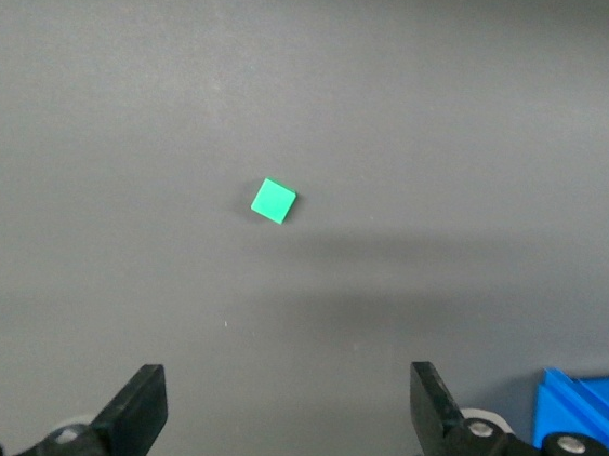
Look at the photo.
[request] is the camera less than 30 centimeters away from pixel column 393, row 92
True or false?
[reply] false
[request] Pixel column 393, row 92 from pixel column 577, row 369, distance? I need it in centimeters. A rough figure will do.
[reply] 42
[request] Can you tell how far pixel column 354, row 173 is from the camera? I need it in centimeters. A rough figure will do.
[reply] 47
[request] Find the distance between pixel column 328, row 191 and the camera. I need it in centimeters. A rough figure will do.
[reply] 47
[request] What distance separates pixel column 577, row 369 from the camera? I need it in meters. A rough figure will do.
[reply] 0.52
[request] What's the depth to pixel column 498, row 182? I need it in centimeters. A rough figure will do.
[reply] 47
